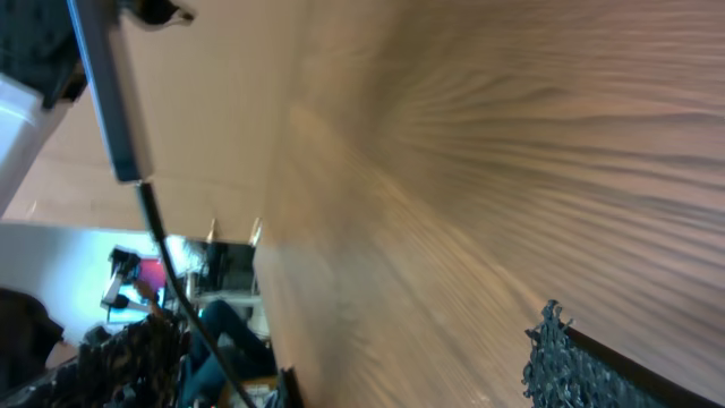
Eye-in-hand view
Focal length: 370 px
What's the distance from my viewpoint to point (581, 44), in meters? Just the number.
0.216

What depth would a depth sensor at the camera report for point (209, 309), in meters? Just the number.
2.091

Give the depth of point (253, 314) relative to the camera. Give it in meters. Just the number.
3.311

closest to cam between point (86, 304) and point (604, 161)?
point (604, 161)

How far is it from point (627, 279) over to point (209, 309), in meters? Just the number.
2.228

